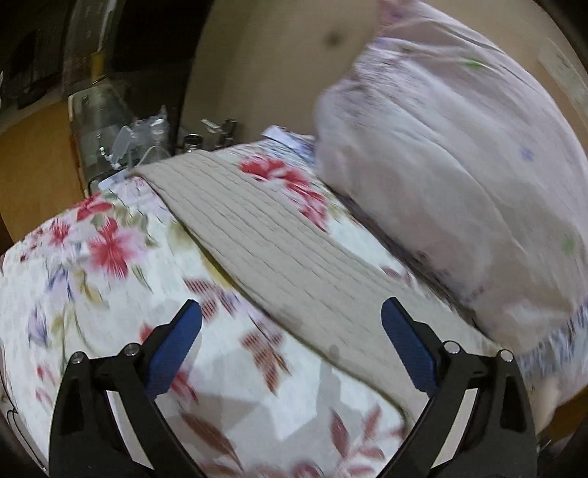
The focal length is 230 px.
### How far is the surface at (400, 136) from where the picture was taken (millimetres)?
192 mm

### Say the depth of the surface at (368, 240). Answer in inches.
10.0 in

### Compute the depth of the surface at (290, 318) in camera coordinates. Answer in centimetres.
16.3 cm

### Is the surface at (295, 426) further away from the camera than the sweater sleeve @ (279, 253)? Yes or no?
No

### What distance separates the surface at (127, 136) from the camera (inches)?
15.2 in

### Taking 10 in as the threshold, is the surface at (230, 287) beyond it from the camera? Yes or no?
No

